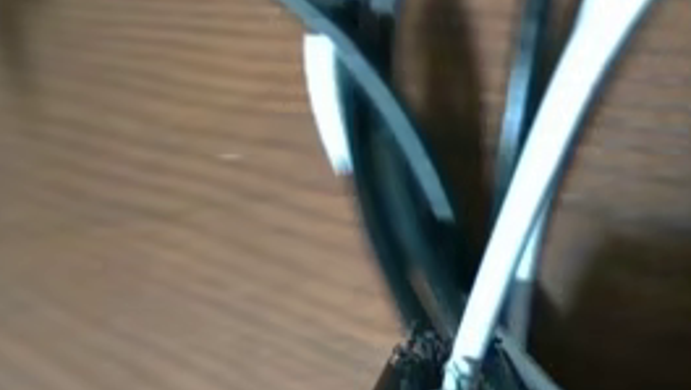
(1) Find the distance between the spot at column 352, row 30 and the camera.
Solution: ~13.0cm
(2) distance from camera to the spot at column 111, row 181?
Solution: ~18.4cm
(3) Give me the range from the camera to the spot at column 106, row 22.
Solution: ~19.3cm
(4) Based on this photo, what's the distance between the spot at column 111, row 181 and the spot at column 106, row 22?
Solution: ~3.7cm
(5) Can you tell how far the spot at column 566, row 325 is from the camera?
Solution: ~11.5cm
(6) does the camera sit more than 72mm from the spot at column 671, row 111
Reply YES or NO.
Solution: YES
